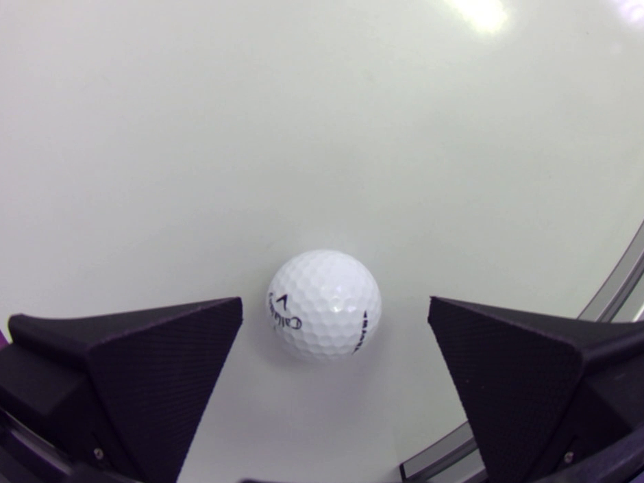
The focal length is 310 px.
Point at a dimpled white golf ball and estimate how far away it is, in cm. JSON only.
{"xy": [323, 292], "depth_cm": 9.7}
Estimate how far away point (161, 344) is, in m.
0.06
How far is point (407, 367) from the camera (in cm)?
14.4
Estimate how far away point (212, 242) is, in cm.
13.4
